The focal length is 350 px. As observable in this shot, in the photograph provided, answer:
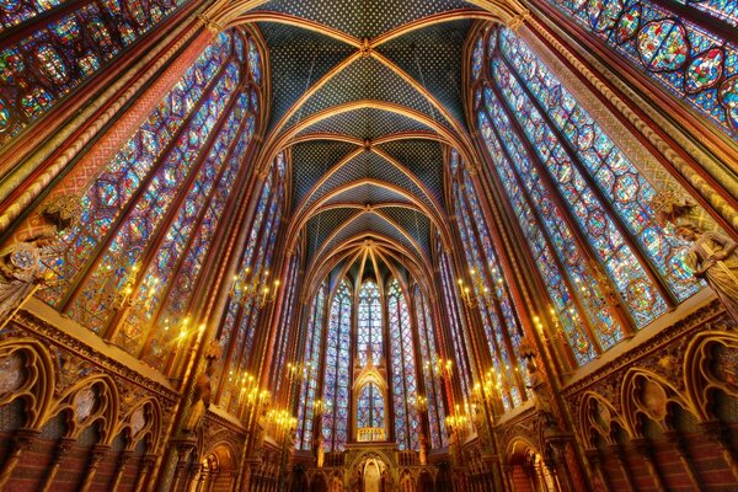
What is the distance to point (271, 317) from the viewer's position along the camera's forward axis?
15.5 metres

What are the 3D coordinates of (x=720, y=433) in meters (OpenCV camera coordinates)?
(5.16, 2.76, 5.09)

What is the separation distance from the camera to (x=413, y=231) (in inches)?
927

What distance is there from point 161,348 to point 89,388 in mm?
2389

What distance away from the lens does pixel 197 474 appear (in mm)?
9664

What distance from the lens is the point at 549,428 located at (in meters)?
8.40

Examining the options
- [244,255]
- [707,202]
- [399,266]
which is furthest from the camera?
[399,266]

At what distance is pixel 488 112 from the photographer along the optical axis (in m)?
13.6

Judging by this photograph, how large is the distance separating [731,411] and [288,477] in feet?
54.7

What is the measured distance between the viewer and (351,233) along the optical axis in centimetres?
2480

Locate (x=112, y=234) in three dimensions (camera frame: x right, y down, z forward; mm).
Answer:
(-5315, -242, 7184)

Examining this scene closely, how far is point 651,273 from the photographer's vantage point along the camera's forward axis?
21.6 feet

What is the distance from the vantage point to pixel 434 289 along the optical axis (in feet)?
70.2

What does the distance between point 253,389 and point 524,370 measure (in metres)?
9.87

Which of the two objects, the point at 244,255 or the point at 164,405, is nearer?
the point at 164,405

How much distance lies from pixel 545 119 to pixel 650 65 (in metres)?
3.28

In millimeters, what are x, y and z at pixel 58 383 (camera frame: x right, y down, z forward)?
(-5121, 2261, 5715)

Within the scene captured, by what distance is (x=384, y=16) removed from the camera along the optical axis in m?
13.4

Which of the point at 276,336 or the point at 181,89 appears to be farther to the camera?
the point at 276,336

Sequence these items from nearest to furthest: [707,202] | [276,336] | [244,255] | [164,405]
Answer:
1. [707,202]
2. [164,405]
3. [244,255]
4. [276,336]

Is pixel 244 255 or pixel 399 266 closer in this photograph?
pixel 244 255

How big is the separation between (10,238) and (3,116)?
2011 mm

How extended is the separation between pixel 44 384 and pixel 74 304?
139cm
